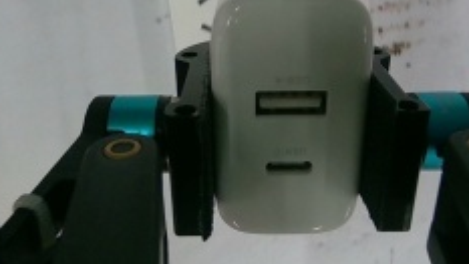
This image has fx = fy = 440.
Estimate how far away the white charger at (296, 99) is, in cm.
9.2
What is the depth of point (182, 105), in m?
0.09
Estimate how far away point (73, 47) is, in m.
0.23
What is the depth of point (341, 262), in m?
0.27
